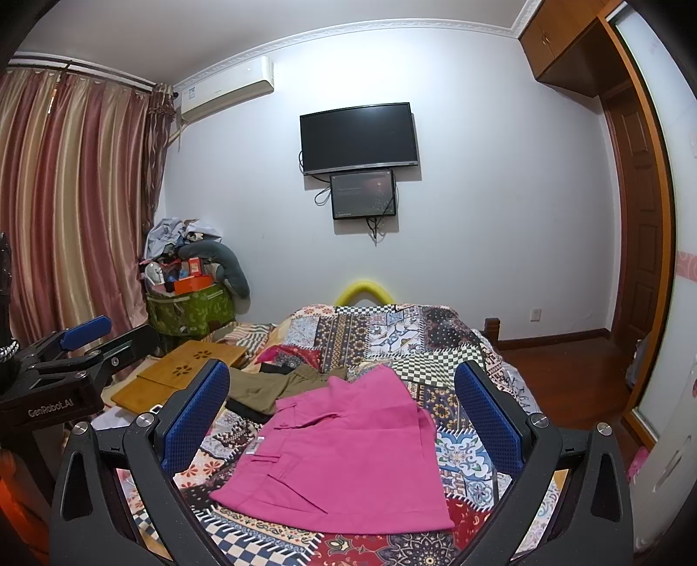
### Could you estimate how far the surface at column 351, row 65 is from the camera? Measure in feet.
4.6ft

### Give me the range from the camera to the surface at column 523, row 350. Measure in feet.
5.3ft

### What's the z-distance of the surface at column 407, row 327 from the camera? Measure in feet.
2.8ft

